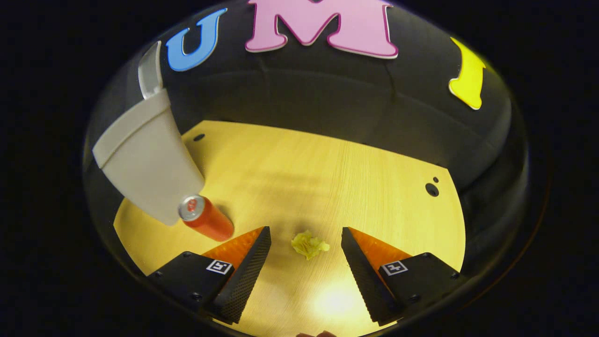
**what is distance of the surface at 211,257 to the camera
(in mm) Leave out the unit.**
76

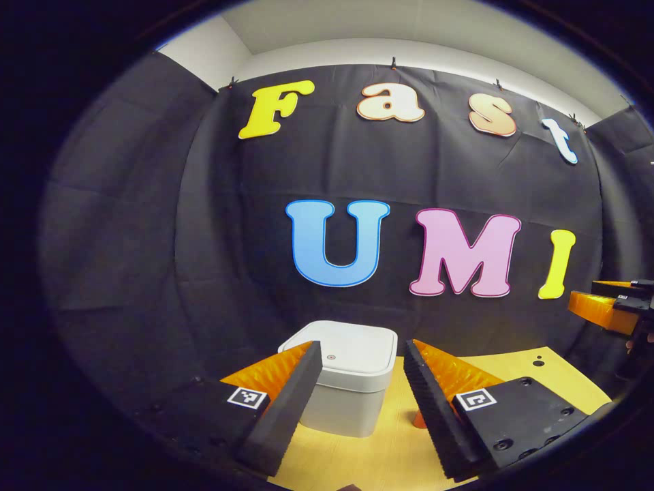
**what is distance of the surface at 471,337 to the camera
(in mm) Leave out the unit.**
610

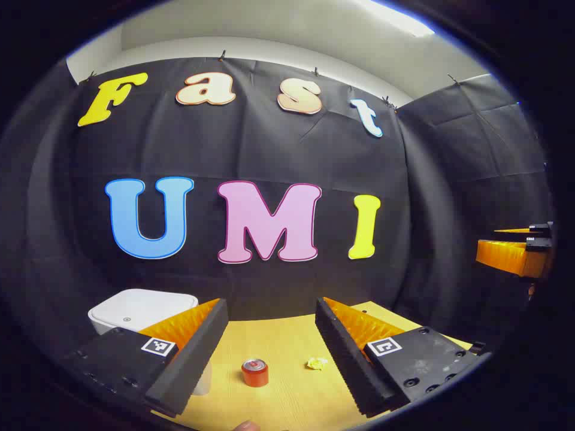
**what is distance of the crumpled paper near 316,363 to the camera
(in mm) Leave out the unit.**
435

